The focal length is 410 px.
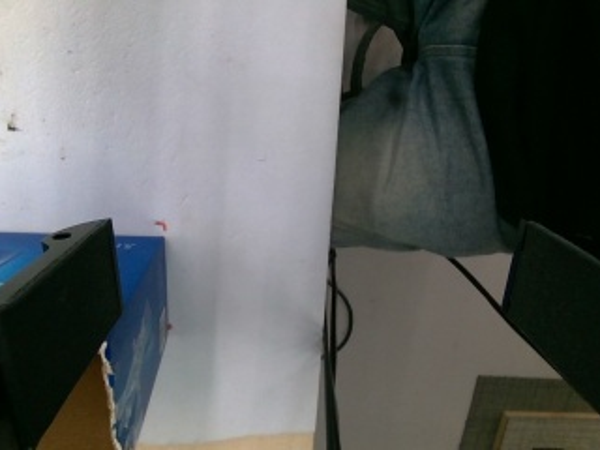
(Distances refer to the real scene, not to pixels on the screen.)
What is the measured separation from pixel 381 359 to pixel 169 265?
0.94m

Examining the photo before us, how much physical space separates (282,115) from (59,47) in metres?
0.17

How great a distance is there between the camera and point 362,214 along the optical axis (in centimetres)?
44.0

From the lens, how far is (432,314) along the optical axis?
1132mm

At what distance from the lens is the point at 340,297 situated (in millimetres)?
1079

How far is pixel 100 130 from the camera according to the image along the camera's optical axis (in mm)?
309

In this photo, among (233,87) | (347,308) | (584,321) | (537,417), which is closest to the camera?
(584,321)

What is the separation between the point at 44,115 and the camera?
301mm

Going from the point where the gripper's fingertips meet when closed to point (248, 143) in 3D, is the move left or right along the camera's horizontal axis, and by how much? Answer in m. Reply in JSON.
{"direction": "left", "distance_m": 0.045}

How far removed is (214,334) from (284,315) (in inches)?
2.59

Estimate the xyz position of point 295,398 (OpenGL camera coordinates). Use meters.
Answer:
(-0.005, -0.171, -0.400)

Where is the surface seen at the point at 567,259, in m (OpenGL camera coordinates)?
(0.055, -0.007, -0.086)

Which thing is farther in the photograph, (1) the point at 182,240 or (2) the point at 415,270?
(2) the point at 415,270

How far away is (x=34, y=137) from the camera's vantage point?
0.996ft

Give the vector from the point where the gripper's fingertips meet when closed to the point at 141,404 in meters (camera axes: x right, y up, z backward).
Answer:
(-0.106, -0.109, -0.143)

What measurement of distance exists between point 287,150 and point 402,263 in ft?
2.65

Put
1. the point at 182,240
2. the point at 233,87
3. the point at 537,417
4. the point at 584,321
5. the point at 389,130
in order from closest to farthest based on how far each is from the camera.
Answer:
the point at 584,321 → the point at 233,87 → the point at 182,240 → the point at 389,130 → the point at 537,417

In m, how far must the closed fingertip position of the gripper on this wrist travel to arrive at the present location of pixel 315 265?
0.25

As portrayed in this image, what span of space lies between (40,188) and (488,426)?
1388mm

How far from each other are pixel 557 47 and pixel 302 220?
0.25 meters

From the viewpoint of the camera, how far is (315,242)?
0.36 metres

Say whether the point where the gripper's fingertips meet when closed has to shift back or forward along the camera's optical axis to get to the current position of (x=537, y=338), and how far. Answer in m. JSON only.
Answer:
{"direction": "back", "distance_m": 0.019}

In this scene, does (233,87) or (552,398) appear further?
(552,398)

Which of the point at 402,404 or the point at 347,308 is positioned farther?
the point at 402,404

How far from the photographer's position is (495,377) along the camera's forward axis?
3.998 feet

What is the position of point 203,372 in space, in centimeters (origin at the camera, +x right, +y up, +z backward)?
(-9.1, -13.8, -37.7)

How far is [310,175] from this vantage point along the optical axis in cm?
34.3
